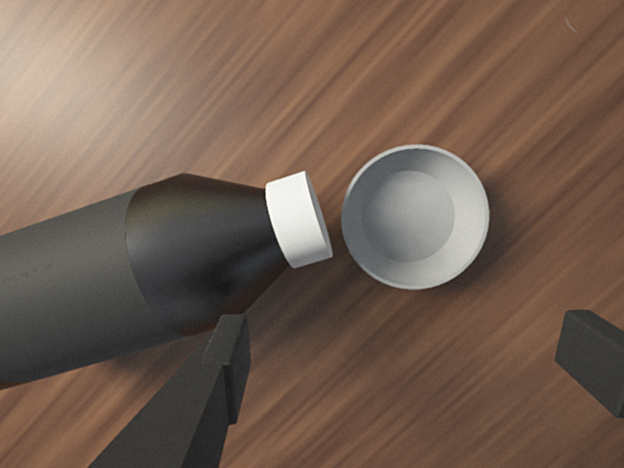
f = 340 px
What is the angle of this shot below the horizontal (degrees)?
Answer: 83
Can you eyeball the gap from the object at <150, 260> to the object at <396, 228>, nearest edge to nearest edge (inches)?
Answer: 0.2
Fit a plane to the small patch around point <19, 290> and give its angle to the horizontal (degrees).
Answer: 12
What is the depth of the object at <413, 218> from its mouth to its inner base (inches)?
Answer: 0.4
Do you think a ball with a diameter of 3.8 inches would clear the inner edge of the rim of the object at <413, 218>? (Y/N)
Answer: N.
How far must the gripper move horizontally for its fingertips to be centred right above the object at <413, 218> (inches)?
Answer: 1.4
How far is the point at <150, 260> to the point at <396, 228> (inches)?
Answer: 3.5
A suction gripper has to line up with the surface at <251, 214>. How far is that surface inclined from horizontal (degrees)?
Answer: 36
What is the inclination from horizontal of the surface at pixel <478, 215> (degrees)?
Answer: 64
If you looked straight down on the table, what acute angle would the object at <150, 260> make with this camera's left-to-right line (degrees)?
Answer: 18
